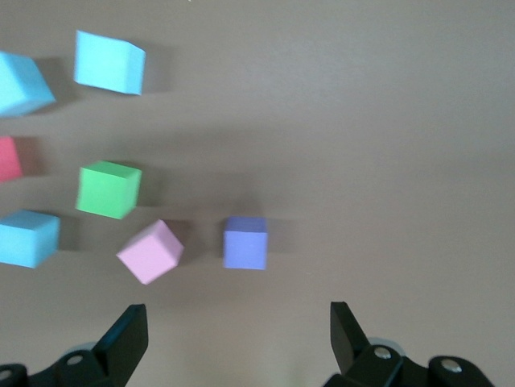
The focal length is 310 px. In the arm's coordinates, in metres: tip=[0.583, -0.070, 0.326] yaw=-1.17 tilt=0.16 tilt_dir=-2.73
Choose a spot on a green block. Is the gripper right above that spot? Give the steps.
Green block: at (108, 185)
Spot straight below the gripper: (249, 175)
Error right in the picture: about -0.192 m
Error up in the picture: about 0.003 m
Picture right, in the arm's axes = (cos(yaw), sin(yaw)) = (cos(-1.17), sin(-1.17)) = (0.390, -0.921)
Picture up, in the arm's axes = (-sin(yaw), cos(yaw)) = (0.921, 0.390)
Move = error right * picture right + error up * picture up = -0.192 * (0.390, -0.921) + 0.003 * (0.921, 0.390) = (-0.072, 0.178) m
Target = tip + move = (0.583, -0.070) + (-0.072, 0.178) = (0.511, 0.108) m
Length of the move = sqrt((-0.072)^2 + 0.178^2) = 0.192 m
Lined up (within 0.02 m)? 0.192 >= 0.02, so no
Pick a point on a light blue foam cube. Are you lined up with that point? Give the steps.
Light blue foam cube: at (109, 64)
Spot straight below the gripper: (249, 175)
Error right in the picture: about -0.167 m
Error up in the picture: about 0.157 m
Picture right, in the arm's axes = (cos(yaw), sin(yaw)) = (cos(-1.17), sin(-1.17)) = (0.390, -0.921)
Picture up, in the arm's axes = (-sin(yaw), cos(yaw)) = (0.921, 0.390)
Move = error right * picture right + error up * picture up = -0.167 * (0.390, -0.921) + 0.157 * (0.921, 0.390) = (0.079, 0.215) m
Target = tip + move = (0.583, -0.070) + (0.079, 0.215) = (0.662, 0.145) m
Length of the move = sqrt(0.079^2 + 0.215^2) = 0.229 m
Lined up (within 0.02 m)? 0.229 >= 0.02, so no
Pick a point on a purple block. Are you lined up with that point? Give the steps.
Purple block: at (150, 254)
Spot straight below the gripper: (249, 175)
Error right in the picture: about -0.144 m
Error up in the picture: about -0.101 m
Picture right, in the arm's axes = (cos(yaw), sin(yaw)) = (cos(-1.17), sin(-1.17)) = (0.390, -0.921)
Picture up, in the arm's axes = (-sin(yaw), cos(yaw)) = (0.921, 0.390)
Move = error right * picture right + error up * picture up = -0.144 * (0.390, -0.921) + (-0.101) * (0.921, 0.390) = (-0.149, 0.093) m
Target = tip + move = (0.583, -0.070) + (-0.149, 0.093) = (0.434, 0.023) m
Length of the move = sqrt((-0.149)^2 + 0.093^2) = 0.176 m
Lined up (within 0.02 m)? 0.176 >= 0.02, so no
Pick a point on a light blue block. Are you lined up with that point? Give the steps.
Light blue block: at (29, 233)
Spot straight below the gripper: (249, 175)
Error right in the picture: about -0.316 m
Error up in the picture: about -0.066 m
Picture right, in the arm's axes = (cos(yaw), sin(yaw)) = (cos(-1.17), sin(-1.17)) = (0.390, -0.921)
Picture up, in the arm's axes = (-sin(yaw), cos(yaw)) = (0.921, 0.390)
Move = error right * picture right + error up * picture up = -0.316 * (0.390, -0.921) + (-0.066) * (0.921, 0.390) = (-0.184, 0.265) m
Target = tip + move = (0.583, -0.070) + (-0.184, 0.265) = (0.399, 0.195) m
Length of the move = sqrt((-0.184)^2 + 0.265^2) = 0.323 m
Lined up (within 0.02 m)? 0.323 >= 0.02, so no
